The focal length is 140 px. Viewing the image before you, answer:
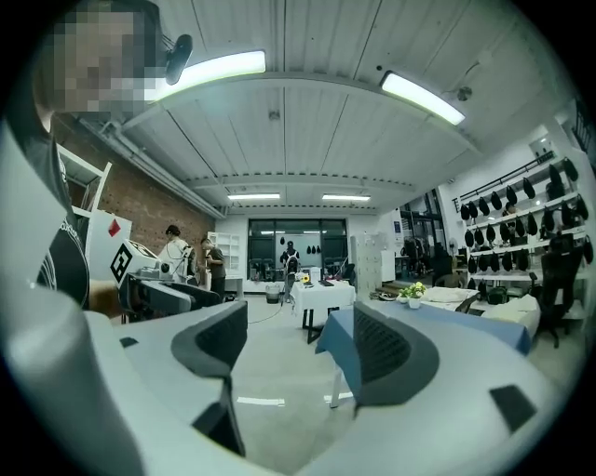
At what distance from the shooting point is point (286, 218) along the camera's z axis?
15.619ft

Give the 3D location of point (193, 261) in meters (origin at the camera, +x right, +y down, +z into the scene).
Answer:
(-1.614, 0.416, 1.878)

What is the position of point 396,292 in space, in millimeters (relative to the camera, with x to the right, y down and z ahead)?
(2543, 1474, 3015)

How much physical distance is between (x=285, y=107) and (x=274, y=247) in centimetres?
381.3

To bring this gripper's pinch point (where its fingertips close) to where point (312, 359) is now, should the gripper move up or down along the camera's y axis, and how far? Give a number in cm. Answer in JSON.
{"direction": "down", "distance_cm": 138.6}

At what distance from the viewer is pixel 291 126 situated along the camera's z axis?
163.0 centimetres

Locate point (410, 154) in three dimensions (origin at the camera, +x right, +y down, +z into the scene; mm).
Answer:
(2058, -1463, 1932)

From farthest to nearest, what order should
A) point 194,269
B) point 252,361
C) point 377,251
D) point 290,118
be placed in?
point 377,251
point 194,269
point 290,118
point 252,361

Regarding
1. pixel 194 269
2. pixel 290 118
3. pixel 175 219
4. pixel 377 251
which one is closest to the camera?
pixel 290 118

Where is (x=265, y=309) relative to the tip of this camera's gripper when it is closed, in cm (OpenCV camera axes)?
(-70.1, 163.8, 283.4)

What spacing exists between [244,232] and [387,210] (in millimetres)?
4871

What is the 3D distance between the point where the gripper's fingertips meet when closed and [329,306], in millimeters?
1695

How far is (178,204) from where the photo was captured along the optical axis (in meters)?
2.599

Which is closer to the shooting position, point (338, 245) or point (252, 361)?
point (252, 361)

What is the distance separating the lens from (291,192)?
11.954 feet

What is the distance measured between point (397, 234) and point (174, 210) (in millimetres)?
6863

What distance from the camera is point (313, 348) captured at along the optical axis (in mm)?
1525

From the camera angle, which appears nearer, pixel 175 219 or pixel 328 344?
pixel 328 344

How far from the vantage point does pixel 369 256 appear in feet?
13.278

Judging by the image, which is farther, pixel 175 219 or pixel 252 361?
pixel 175 219

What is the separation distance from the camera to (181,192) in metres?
2.378

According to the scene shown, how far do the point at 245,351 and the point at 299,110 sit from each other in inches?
121.12

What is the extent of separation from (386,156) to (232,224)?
14.991 feet

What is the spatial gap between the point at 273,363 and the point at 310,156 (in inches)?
119.36

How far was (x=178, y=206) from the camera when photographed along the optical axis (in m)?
2.598

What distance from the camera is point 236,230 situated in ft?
14.464

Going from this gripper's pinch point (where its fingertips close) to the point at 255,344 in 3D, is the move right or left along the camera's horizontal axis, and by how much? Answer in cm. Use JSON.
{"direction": "left", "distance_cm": 56.0}
